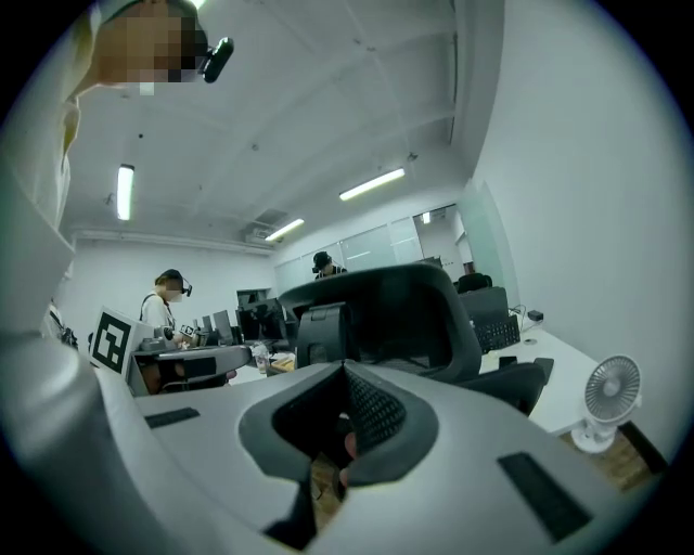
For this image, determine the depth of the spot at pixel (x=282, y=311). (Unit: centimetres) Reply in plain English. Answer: Relative to the camera, the spot at pixel (x=282, y=311) sits at a depth of 119 centimetres.
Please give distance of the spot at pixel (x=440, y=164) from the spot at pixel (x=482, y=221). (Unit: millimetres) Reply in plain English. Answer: In the real scene, the spot at pixel (x=440, y=164) and the spot at pixel (x=482, y=221) are separated by 1553 millimetres, point to point.
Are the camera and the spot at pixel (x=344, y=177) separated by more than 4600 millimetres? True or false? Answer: false
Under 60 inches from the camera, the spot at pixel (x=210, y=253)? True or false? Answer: false
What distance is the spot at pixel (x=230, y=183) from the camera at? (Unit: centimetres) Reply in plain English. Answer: From the viewpoint of this photo, the spot at pixel (x=230, y=183) is 242 centimetres away.
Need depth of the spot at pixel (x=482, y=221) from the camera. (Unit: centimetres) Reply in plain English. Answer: Measured from the camera, the spot at pixel (x=482, y=221) is 190 centimetres away.
